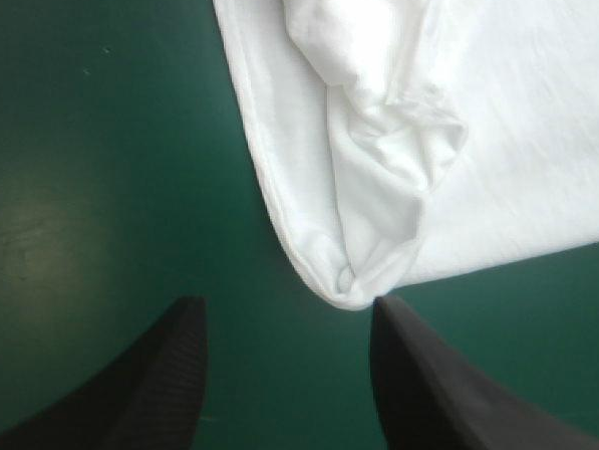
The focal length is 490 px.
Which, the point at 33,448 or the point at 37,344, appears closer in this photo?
the point at 33,448

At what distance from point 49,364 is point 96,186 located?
0.089 meters

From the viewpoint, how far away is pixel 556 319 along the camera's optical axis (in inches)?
9.93

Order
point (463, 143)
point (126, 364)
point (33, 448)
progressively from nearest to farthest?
point (33, 448) → point (126, 364) → point (463, 143)

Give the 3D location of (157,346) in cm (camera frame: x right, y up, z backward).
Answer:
(-2.6, -2.2, -9.2)

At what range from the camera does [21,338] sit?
23.6cm

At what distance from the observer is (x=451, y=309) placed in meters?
0.248

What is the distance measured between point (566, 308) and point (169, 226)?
19.7 centimetres

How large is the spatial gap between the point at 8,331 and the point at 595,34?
0.305 m

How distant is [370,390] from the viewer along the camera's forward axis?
252 mm

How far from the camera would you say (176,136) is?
22.5 cm

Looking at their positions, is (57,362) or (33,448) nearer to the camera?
(33,448)

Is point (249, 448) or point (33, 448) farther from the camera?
point (249, 448)

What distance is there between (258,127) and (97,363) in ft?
0.447

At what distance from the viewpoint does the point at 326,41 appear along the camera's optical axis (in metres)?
0.204

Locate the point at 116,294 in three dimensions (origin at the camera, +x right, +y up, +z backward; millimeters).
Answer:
(-86, -33, -236)

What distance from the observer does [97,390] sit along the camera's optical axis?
0.078 metres

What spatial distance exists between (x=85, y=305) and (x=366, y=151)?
14.9 centimetres

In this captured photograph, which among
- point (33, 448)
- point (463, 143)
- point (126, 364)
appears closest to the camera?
point (33, 448)

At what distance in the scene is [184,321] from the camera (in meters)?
0.101

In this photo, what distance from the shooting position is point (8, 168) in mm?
222

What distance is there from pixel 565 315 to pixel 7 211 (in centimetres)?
27.0

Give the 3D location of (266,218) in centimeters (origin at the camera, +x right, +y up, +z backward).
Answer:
(-1.6, 0.3, -23.4)
